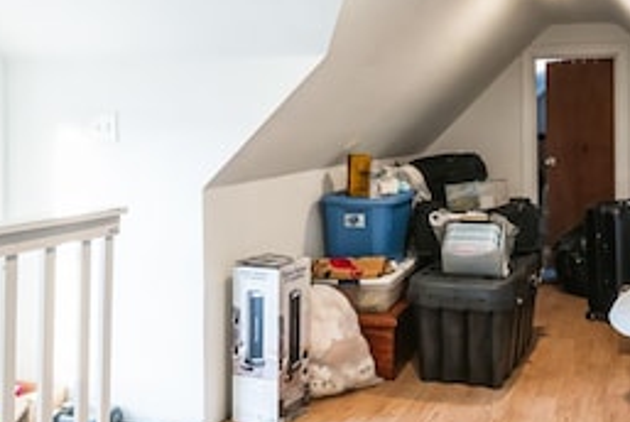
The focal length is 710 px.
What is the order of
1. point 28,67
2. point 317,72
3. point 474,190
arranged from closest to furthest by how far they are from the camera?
point 317,72
point 28,67
point 474,190

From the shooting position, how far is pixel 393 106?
3.96 metres

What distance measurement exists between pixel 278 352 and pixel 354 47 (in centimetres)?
131

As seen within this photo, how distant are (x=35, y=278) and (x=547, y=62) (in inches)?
163

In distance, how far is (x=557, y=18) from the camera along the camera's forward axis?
5006mm

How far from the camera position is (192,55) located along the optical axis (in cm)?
309

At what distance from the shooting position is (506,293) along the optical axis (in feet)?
11.0

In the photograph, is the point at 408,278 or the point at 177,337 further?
the point at 408,278

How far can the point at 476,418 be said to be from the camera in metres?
3.11

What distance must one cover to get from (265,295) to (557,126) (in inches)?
144

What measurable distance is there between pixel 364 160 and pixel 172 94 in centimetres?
132

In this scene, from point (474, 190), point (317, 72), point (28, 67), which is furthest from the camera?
point (474, 190)

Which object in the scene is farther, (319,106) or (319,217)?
(319,217)

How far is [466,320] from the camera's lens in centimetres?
343

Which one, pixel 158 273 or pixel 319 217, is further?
pixel 319 217

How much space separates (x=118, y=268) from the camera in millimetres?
3328

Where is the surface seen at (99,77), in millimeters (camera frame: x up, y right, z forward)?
(616, -932, 3358)

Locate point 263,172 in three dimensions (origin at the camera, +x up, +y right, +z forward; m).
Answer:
(0.19, -0.22, 3.42)

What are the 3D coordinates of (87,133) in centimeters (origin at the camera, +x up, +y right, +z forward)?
(37, -99, 341)

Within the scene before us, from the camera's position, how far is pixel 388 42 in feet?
10.4

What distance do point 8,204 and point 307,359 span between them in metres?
1.58

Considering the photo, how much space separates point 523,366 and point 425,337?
0.58 metres

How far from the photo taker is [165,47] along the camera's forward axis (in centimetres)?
312
